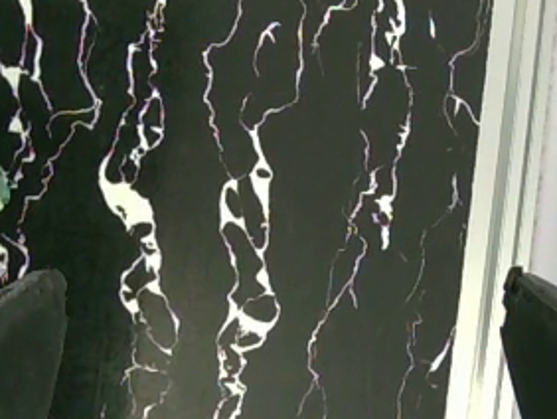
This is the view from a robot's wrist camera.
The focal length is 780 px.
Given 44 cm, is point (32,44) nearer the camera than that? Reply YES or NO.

YES.

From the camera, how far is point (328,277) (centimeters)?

37.2

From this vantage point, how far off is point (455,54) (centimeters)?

40.2

